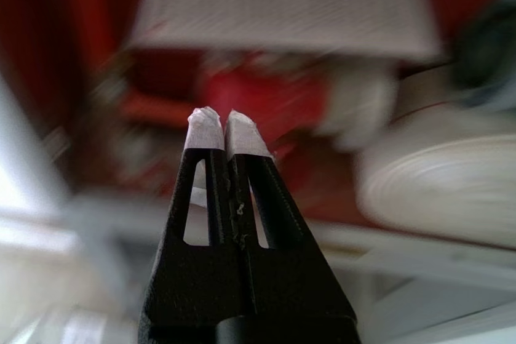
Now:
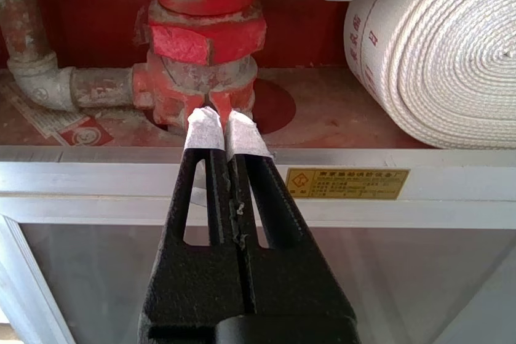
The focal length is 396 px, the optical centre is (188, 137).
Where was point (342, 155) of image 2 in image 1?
[329, 224]
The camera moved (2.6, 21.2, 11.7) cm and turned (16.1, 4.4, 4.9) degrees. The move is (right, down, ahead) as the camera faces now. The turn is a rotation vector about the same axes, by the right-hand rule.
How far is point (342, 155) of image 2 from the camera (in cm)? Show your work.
In image 1: (329, 224)
Lens distortion: small
Corrected for the turn = (329, 224) rotated by (-16.1, -4.4, -4.9) degrees = (321, 335)
Shift in y = 335 - 155 = 180 px
Pixels from centre = 335 - 137 = 198 px
Depth = (focal length · move down - pixels from centre · move ahead) / shift = (396 · 21.2 - 198 · 11.7) / 180 = (8395.2 - 2316.6) / 180 = 6078.6 / 180 = 33.8 cm
